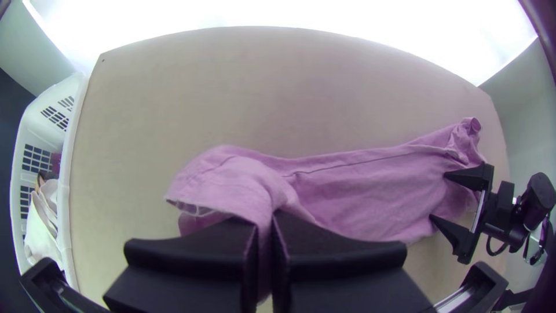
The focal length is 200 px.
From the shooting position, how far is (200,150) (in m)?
0.229

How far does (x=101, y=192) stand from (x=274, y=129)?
256mm

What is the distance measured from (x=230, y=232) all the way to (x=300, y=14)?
1.443 feet

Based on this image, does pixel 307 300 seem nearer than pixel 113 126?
Yes

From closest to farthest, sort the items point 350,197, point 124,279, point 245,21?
point 124,279 < point 350,197 < point 245,21

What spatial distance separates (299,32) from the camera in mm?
283

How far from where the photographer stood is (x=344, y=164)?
0.227 metres

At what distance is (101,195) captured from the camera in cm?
20.8

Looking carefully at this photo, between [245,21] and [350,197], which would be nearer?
[350,197]

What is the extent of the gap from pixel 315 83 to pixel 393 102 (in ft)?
0.447

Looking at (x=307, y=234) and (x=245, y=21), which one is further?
(x=245, y=21)

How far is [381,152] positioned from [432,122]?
16.2cm

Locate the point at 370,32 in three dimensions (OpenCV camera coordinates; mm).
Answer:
(230, -277, 321)

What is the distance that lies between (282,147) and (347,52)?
20.8cm

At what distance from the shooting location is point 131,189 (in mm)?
213

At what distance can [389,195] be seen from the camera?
0.219 m

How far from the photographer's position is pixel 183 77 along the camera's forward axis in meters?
0.252

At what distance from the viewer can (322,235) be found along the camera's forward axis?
0.203 feet

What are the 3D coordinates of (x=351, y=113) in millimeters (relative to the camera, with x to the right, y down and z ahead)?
(121, -65, 252)

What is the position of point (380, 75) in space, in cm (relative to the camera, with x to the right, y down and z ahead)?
(19.5, -14.3, 27.4)

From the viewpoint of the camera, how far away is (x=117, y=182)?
0.700 feet

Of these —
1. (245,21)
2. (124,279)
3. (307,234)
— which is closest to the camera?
(124,279)

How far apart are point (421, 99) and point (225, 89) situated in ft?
1.123
